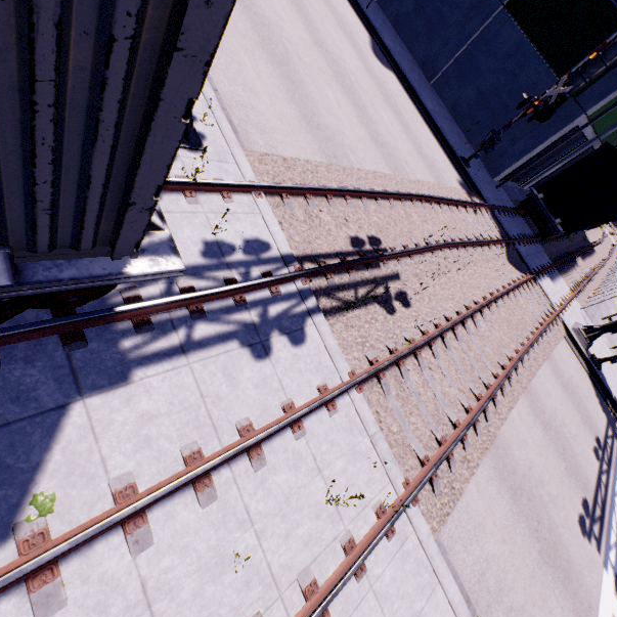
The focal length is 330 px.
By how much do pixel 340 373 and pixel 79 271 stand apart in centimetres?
438

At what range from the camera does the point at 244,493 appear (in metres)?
4.11

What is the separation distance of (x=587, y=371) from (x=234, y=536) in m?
18.5

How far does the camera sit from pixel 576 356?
52.4ft

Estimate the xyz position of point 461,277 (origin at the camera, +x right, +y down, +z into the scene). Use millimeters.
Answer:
(5439, -1083, 11763)

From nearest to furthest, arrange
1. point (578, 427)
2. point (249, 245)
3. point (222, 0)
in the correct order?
point (222, 0) < point (249, 245) < point (578, 427)

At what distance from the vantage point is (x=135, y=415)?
12.4 feet

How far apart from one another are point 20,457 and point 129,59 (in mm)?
3562

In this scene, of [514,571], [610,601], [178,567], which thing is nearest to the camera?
[178,567]

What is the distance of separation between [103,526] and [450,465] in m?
6.23

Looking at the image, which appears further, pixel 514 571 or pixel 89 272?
pixel 514 571

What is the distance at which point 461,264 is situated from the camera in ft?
40.7

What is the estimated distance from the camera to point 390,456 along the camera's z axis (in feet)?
19.1

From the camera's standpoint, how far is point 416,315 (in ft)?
28.4

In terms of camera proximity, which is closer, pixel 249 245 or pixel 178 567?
pixel 178 567

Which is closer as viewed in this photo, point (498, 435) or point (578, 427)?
point (498, 435)

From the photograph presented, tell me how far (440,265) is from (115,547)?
10.9 meters

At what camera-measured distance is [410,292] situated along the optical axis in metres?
9.19

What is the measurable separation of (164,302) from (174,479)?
2187mm

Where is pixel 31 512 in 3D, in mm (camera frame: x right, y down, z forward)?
(-2559, 1880, 2940)

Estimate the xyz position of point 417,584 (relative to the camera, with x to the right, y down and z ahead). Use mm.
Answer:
(1684, 4257, 5036)

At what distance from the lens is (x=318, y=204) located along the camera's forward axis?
26.8ft

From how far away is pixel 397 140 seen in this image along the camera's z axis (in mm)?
14398
